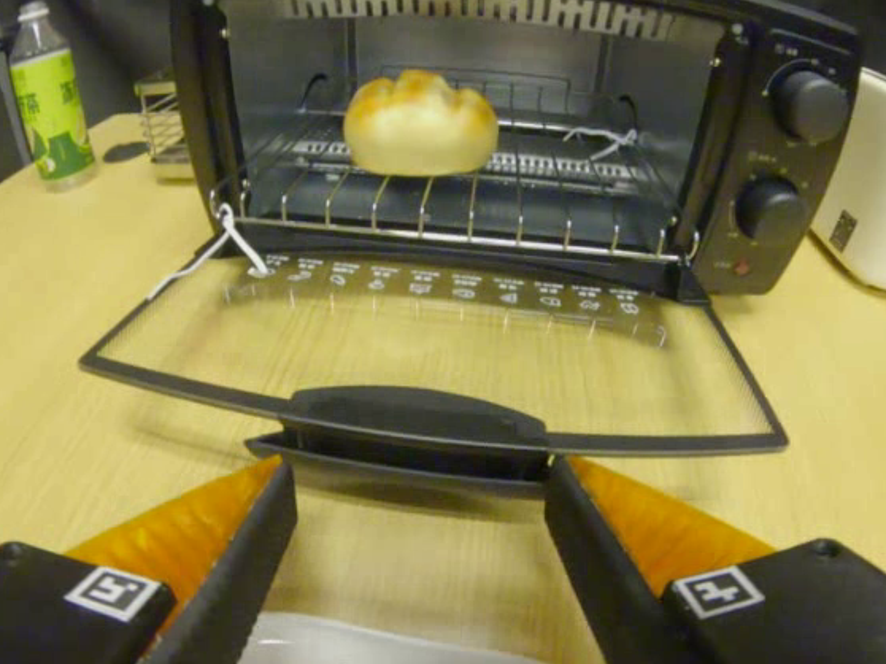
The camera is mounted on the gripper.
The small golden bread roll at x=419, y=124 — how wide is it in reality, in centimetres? 7.0 cm
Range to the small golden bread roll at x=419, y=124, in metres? 0.222 m
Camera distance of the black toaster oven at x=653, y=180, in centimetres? 28.8 cm
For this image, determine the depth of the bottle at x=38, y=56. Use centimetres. 31.8 cm
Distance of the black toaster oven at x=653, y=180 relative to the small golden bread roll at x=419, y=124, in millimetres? 155 mm
